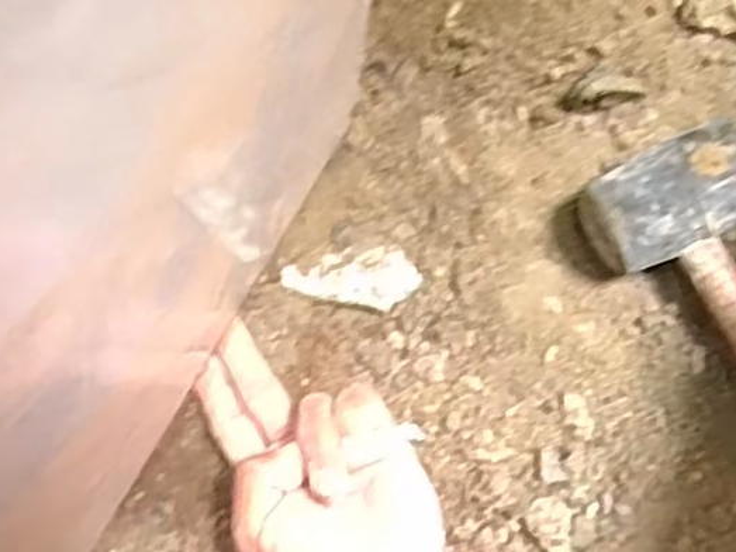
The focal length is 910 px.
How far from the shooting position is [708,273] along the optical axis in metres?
0.482

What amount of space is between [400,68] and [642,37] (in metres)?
0.141

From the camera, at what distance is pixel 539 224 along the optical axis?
0.531 metres

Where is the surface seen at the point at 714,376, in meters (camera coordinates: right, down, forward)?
(0.193, 0.056, 0.509)

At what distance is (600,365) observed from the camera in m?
0.515

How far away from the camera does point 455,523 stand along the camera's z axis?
0.499m

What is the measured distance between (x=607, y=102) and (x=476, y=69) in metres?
0.077

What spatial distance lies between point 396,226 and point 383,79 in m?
0.090

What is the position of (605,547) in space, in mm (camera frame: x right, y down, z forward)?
(128, 146, 493)

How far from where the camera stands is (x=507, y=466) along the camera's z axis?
0.500 m

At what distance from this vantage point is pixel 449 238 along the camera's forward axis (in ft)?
1.767

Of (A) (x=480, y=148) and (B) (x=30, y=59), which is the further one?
(A) (x=480, y=148)

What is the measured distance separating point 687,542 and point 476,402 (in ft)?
0.441

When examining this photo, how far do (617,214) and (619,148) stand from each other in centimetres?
8.0

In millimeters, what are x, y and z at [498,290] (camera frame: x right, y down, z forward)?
(75, 9, 525)

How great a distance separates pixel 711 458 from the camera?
0.503 meters

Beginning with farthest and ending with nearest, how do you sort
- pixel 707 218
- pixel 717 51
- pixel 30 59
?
pixel 717 51
pixel 707 218
pixel 30 59

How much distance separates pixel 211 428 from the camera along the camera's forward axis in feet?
1.600

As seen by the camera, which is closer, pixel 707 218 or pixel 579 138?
pixel 707 218

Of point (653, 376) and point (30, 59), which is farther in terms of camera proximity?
point (653, 376)

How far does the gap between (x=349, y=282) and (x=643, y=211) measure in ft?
0.557

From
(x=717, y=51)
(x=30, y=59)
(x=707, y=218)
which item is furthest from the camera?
(x=717, y=51)

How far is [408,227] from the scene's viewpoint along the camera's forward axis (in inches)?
21.60
